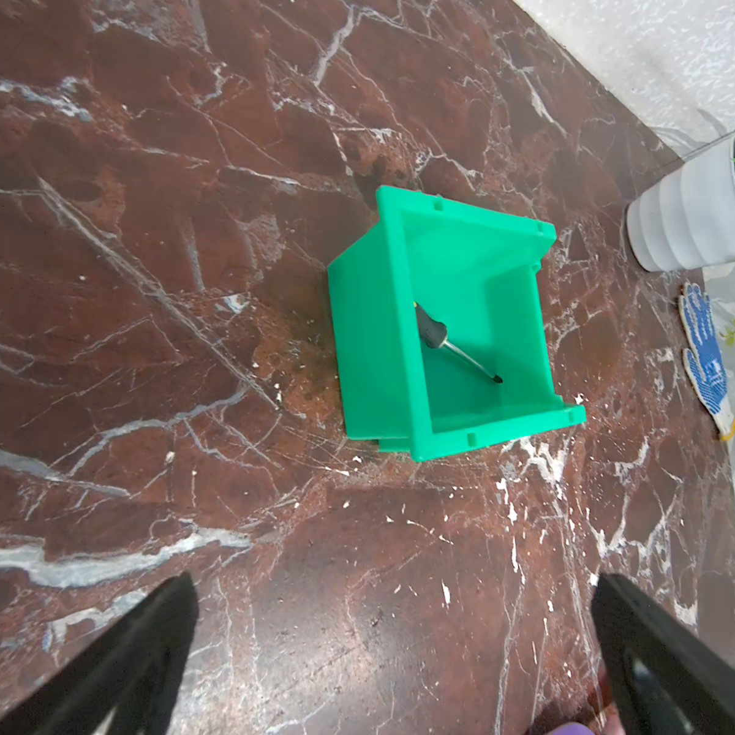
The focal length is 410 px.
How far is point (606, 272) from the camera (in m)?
0.472
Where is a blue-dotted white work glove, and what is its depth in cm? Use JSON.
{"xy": [700, 358], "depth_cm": 59.3}
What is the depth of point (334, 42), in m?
0.284
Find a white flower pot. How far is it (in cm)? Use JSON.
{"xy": [684, 220], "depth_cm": 45.9}
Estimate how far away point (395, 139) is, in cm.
30.6
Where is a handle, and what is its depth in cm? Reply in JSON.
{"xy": [430, 327], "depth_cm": 27.7}
